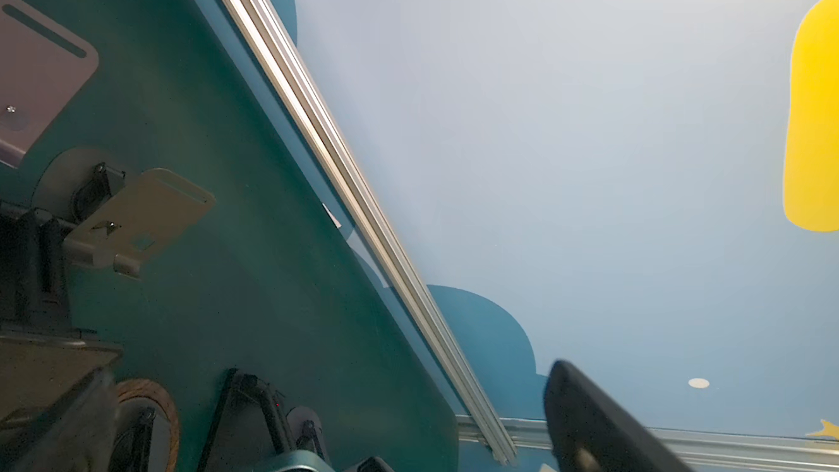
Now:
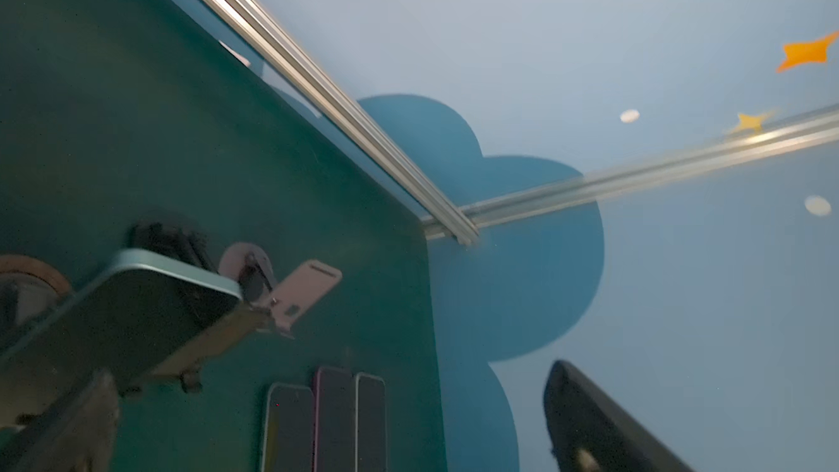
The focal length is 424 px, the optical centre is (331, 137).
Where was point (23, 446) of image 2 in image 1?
on the gripper
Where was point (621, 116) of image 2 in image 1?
[690, 381]
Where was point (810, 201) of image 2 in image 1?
out of view
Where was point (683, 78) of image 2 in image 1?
[761, 365]
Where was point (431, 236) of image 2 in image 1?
[465, 438]
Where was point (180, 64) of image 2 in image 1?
[292, 221]
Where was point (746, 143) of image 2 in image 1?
[833, 453]
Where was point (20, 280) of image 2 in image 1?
[153, 408]
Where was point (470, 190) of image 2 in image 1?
[517, 403]
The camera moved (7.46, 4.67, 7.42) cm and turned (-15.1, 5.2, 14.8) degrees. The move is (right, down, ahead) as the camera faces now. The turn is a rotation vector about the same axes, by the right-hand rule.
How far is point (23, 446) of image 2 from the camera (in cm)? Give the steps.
Same point in image 1: it moves with the camera, so can't triangulate
Depth ~ 6.8 cm
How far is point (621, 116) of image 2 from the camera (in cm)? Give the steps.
Same point in image 1: (690, 381)
Lens distortion: small, but non-square pixels can throw off triangulation
Depth ~ 62.8 cm
